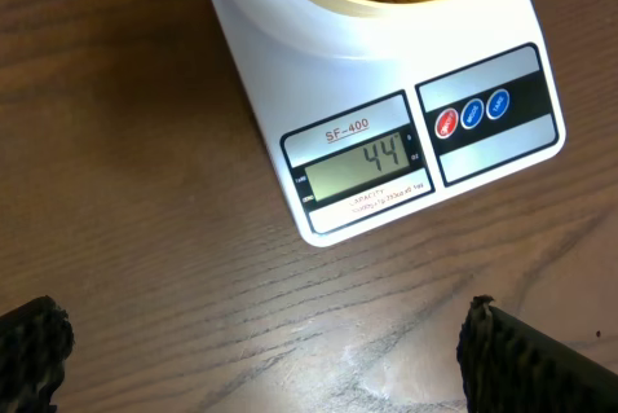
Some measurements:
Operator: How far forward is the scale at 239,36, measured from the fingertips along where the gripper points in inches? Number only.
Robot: 5.6
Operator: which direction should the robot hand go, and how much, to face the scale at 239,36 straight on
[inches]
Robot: 0.6 left, 1.8 up
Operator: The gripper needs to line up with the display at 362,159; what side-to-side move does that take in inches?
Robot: 1.9 right
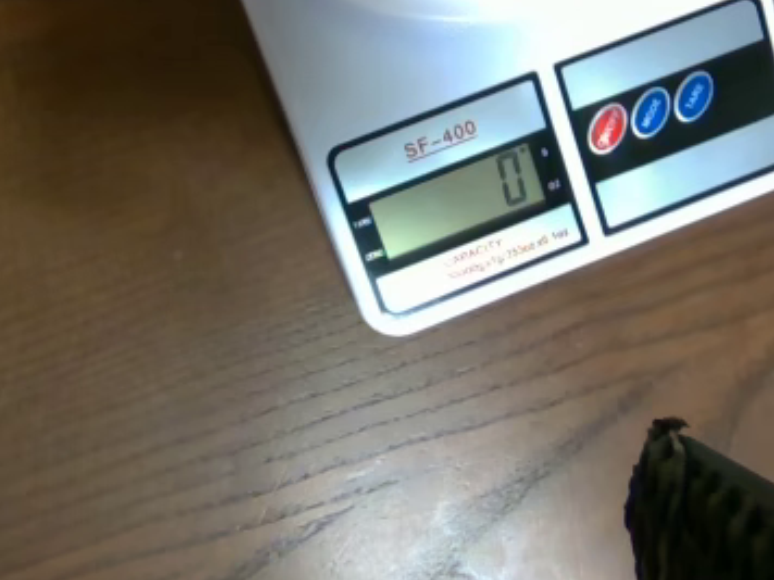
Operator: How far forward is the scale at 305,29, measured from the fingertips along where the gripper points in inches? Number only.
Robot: 5.4
